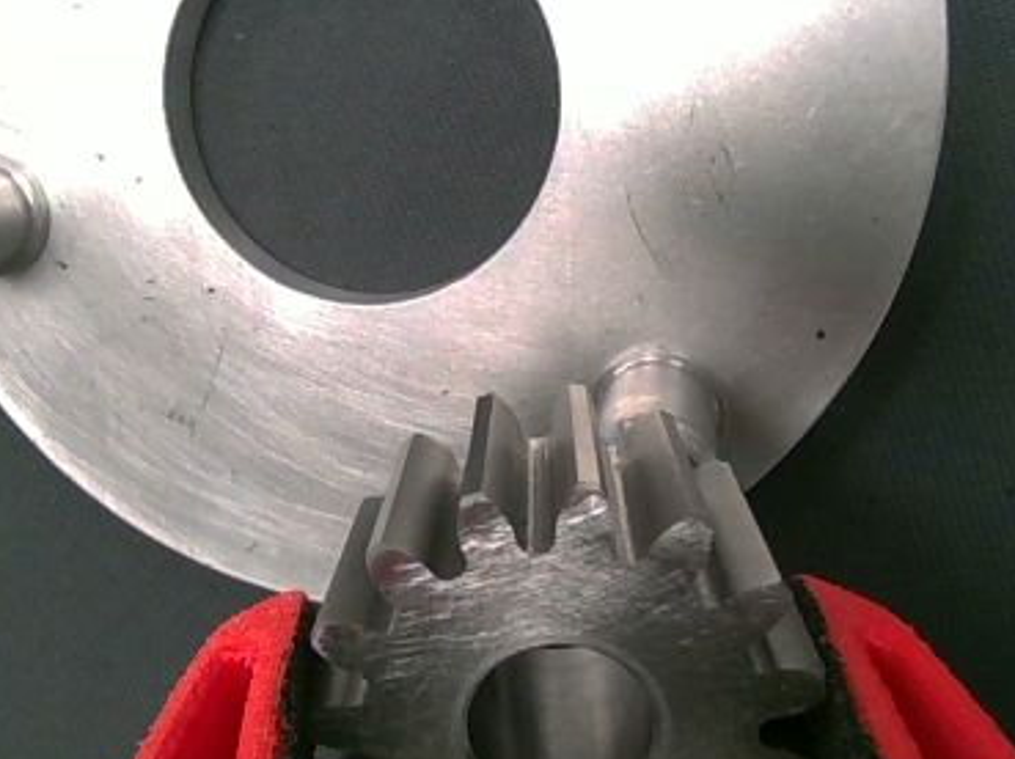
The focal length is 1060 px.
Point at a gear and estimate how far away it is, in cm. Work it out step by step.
Location: (565, 639)
Opposite edges: (329, 664), (813, 650)
Apparent size = √((813 - 329)² + (664 - 650)²) = 484 px
Actual size ≈ 3.8 cm
Distance = focal length × actual size / apparent size = 1060 × 3.8 / 484 = 8.3 cm
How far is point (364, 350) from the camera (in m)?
0.140
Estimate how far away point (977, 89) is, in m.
0.122
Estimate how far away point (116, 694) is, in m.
0.168
